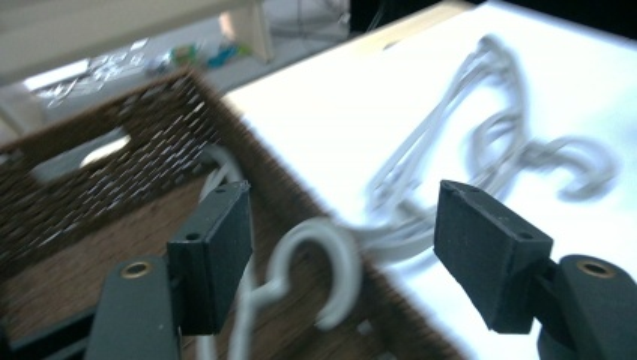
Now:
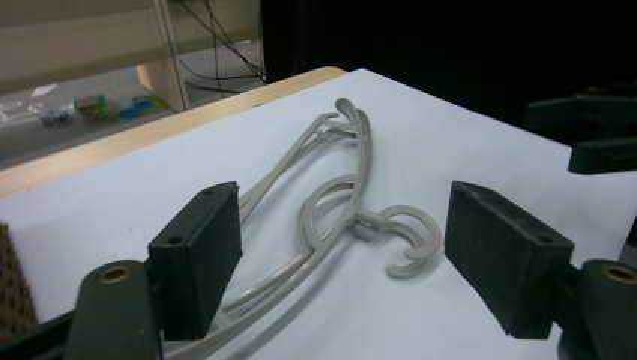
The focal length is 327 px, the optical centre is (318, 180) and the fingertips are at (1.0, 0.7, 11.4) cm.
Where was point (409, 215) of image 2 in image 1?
[580, 143]
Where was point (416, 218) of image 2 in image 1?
[588, 146]
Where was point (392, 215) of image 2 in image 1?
[564, 143]
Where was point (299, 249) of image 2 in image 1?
[477, 170]
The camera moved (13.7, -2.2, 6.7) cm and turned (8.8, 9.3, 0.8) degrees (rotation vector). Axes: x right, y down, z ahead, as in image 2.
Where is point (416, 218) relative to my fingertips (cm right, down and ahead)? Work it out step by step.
Match in image 1: (588, 146)
Lens distortion: small
With the camera's turn undone = (588, 146) rotated by (-8.8, -9.3, -0.8) degrees = (508, 194)
Disparity in x = 508 - 416 = 92 px
Pixels from centre = 508 - 318 = 190 px
Depth = (focal length · move right - pixels from centre · move ahead) / disparity = (327 · 13.7 - 190 · 6.7) / 92 = (4479.9 - 1273) / 92 = 3206.9 / 92 = 34.9 cm
Right of the camera = (x - centre x) · depth / focal length = (416 - 318) · 34.9 / 327 = 10.5 cm
Down from the camera = (y - centre y) · depth / focal length = (218 - 180) · 34.9 / 327 = 4.1 cm
From the fingertips = (right, down, depth) - fingertips = (10.5, 4.1, 34.9) - (1.0, 0.7, 11.4) = (9.5, 3.4, 23.5) cm
Would closing now pinch that exact spot? no
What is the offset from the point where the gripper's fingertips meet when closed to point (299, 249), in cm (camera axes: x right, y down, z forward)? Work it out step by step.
Match in image 1: (477, 170)
Lens distortion: small
With the camera's turn undone = (477, 170) rotated by (-8.8, -9.3, -0.8) degrees = (417, 218)
Disparity in x = 417 - 299 = 118 px
Pixels from centre = 417 - 318 = 99 px
Depth = (focal length · move right - pixels from centre · move ahead) / disparity = (327 · 13.7 - 99 · 6.7) / 118 = (4479.9 - 663.3) / 118 = 3816.6 / 118 = 32.3 cm
Right of the camera = (x - centre x) · depth / focal length = (299 - 318) · 32.3 / 327 = -1.9 cm
Down from the camera = (y - centre y) · depth / focal length = (249 - 180) · 32.3 / 327 = 6.8 cm
From the fingertips = (right, down, depth) - fingertips = (-1.9, 6.8, 32.3) - (1.0, 0.7, 11.4) = (-2.9, 6.1, 20.9) cm
Would closing now pinch that exact spot? no
